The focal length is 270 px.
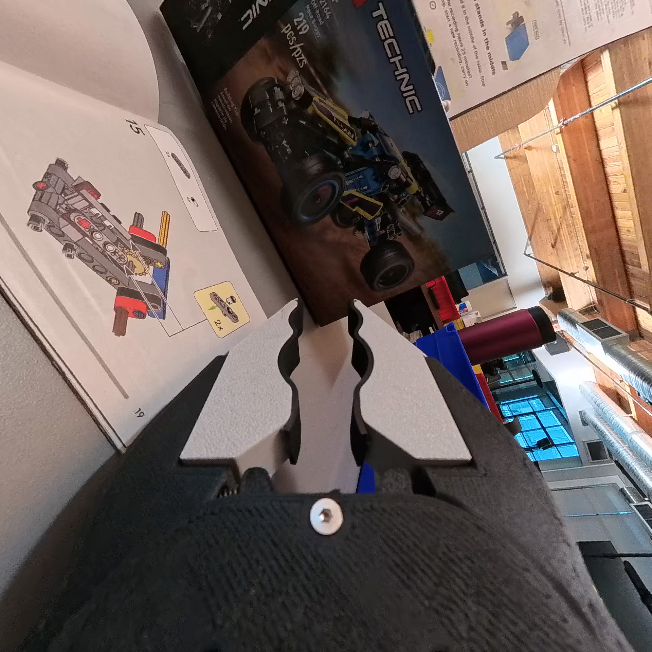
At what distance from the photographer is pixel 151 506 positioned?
0.179 feet

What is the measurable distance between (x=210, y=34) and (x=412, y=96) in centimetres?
14.4

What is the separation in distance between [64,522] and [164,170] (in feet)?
0.479

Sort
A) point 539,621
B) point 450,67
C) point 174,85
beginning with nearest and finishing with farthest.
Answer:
point 539,621 → point 174,85 → point 450,67

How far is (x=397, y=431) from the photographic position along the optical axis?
0.226ft

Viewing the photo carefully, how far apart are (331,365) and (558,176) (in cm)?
663.2

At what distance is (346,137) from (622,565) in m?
6.786

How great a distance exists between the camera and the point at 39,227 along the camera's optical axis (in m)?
0.086

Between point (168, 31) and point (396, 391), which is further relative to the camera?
point (168, 31)

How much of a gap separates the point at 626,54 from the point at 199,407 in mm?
4840

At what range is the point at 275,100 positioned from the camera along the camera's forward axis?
184mm

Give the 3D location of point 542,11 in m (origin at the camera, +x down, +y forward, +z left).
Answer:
(-0.309, 0.268, -0.212)

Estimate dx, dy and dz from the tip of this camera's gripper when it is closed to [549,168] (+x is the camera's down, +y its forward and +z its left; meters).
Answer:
(-2.759, 4.677, -3.954)

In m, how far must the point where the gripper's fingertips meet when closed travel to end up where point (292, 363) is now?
0.055

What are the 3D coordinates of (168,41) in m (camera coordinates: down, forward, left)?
(-0.202, 0.194, 0.112)

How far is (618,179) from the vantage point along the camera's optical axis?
3790mm

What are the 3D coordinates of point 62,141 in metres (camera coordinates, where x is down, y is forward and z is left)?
(-0.068, 0.100, 0.097)

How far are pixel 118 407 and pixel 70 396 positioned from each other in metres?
0.013

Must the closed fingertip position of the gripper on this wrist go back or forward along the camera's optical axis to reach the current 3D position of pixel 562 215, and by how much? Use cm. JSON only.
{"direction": "forward", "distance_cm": 480.5}

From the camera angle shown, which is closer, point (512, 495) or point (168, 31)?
point (512, 495)

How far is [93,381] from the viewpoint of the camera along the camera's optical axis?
8.5 cm

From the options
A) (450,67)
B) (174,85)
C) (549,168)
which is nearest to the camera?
(174,85)

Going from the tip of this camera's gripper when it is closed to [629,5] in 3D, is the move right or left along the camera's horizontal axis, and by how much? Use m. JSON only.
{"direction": "right", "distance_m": 0.323}

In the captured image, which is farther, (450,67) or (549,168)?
(549,168)

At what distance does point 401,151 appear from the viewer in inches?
6.87

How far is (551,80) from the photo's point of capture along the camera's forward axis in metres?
0.283

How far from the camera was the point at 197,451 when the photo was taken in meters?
0.064
